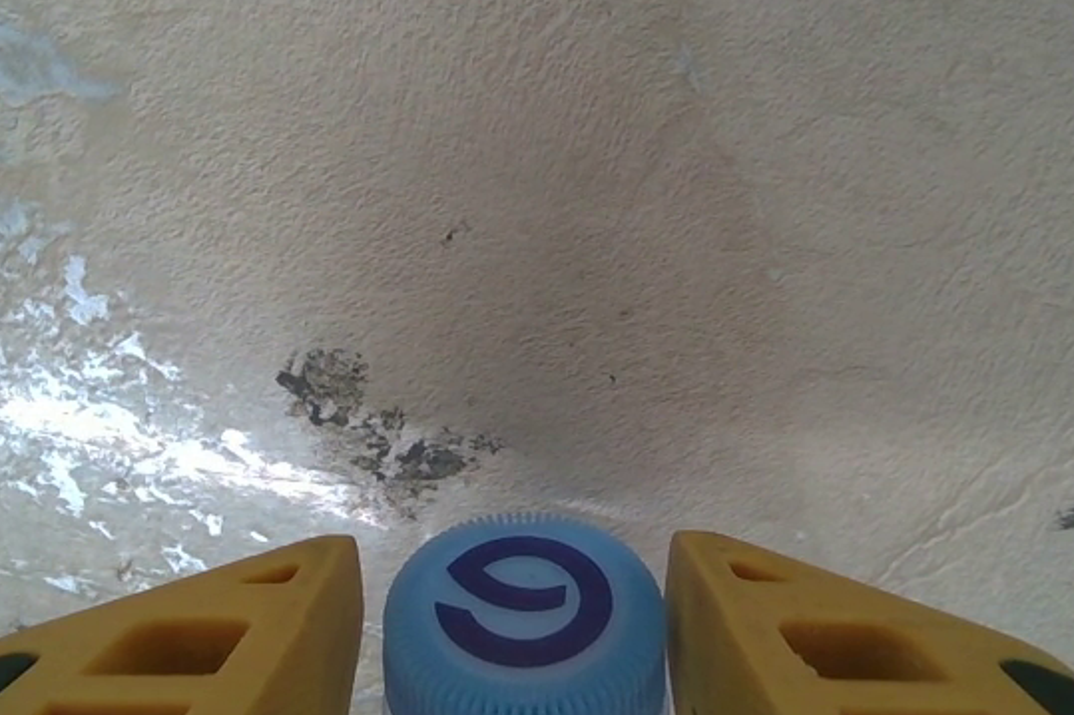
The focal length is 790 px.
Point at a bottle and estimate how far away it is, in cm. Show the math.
Pixel: (525, 620)
Endpoints: (383, 641), (664, 641)
Apparent size = 664 − 383 = 281 px
True size ≈ 2.9 cm
Depth = focal length × true size ÷ apparent size = 790 × 2.9 ÷ 281 = 8.2 cm
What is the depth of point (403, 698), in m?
0.078
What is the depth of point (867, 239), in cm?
9.8
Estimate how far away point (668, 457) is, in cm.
11.0
